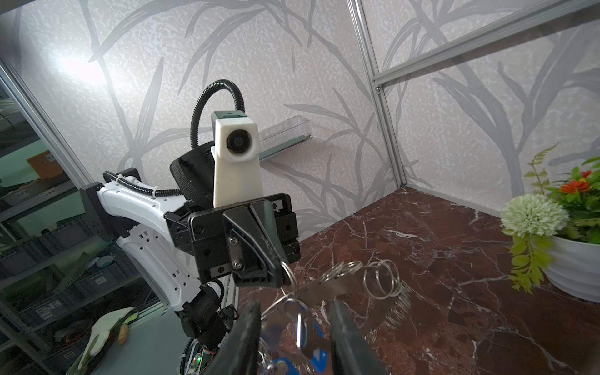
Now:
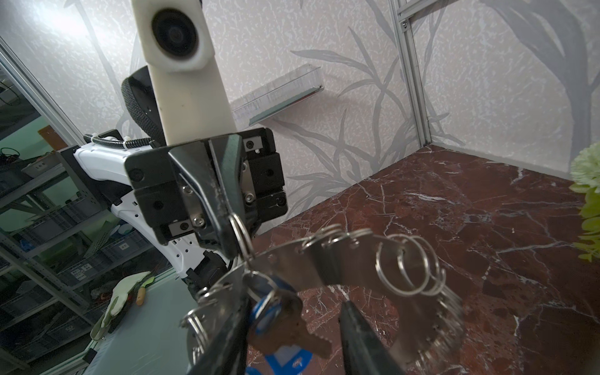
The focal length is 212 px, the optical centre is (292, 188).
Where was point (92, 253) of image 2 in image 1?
[63, 288]
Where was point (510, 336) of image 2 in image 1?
[470, 358]
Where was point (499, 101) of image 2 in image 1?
[455, 154]
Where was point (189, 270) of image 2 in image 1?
[186, 303]
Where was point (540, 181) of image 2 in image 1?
[491, 222]
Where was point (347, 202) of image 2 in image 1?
[333, 238]
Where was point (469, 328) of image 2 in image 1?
[437, 353]
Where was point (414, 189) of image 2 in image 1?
[392, 226]
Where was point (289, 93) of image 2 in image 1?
[282, 140]
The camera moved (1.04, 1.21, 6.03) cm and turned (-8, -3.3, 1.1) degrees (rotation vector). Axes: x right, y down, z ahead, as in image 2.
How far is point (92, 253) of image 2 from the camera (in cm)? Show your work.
Same point in image 1: (63, 288)
Lens distortion: small, but non-square pixels can throw off triangulation
Depth by eye: about 195.9 cm
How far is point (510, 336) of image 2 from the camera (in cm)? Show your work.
Same point in image 1: (470, 358)
Lens distortion: small, but non-square pixels can throw off triangulation
Depth by eye: about 26.9 cm
